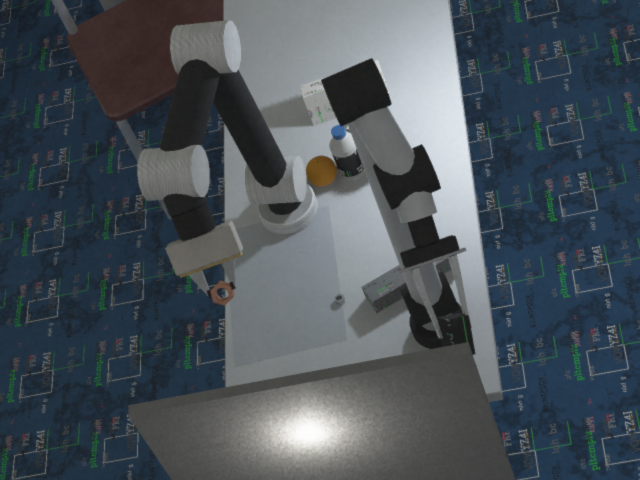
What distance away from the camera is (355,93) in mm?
2530

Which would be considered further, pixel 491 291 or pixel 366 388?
pixel 491 291

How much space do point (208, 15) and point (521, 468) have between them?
1.532m

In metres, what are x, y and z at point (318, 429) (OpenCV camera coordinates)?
(-0.002, 0.312, 2.650)

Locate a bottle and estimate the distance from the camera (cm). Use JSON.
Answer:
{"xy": [345, 154], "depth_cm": 336.3}

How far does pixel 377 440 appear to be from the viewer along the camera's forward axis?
268.4cm

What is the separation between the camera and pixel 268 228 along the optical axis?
3.396m

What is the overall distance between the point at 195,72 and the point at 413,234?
558mm

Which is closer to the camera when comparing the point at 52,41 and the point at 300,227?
the point at 300,227

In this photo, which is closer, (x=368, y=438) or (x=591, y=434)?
(x=368, y=438)

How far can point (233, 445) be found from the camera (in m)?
2.678

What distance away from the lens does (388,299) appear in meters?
3.189

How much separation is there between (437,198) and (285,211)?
0.318 metres

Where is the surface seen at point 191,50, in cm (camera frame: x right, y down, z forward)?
(-23.4, -34.6, 294.1)

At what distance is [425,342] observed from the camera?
3.099 meters

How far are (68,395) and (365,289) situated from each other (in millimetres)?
1445

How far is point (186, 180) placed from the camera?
2.897 m

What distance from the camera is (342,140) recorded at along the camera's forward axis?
335.1 cm
